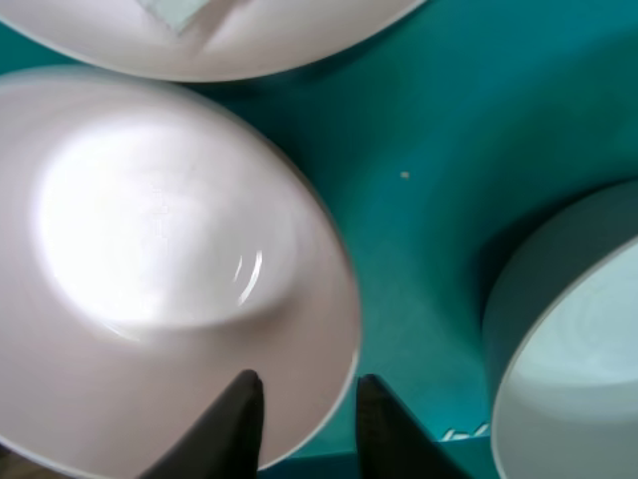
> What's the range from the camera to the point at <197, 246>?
The camera is 140 millimeters from the point at <197, 246>.
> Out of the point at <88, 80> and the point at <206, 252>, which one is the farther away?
The more distant is the point at <206, 252>.
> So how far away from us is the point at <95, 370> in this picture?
Around 139 millimeters.
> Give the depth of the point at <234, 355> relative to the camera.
Its depth is about 144 millimeters.
